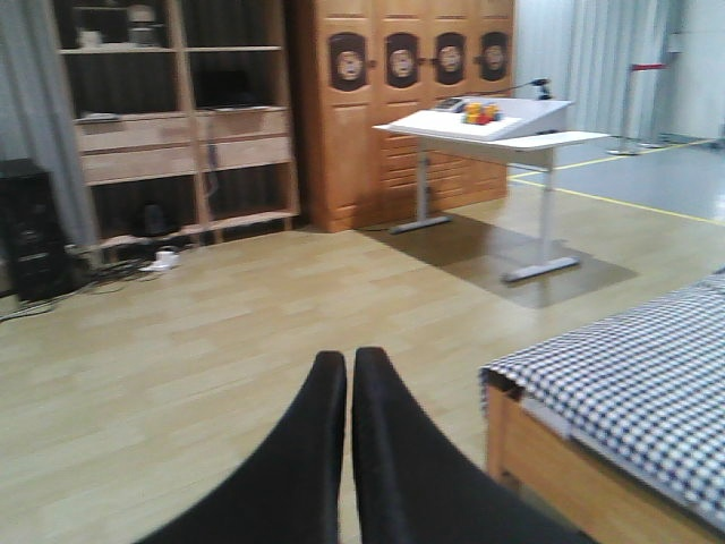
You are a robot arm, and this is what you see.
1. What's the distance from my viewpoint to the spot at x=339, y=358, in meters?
0.12
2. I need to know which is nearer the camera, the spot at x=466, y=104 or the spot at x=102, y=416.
spot at x=102, y=416
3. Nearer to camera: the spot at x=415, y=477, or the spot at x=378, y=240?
spot at x=415, y=477
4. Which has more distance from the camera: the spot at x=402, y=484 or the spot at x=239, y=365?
spot at x=239, y=365
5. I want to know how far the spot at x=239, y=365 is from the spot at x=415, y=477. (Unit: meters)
1.98
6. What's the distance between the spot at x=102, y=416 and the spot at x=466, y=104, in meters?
2.45
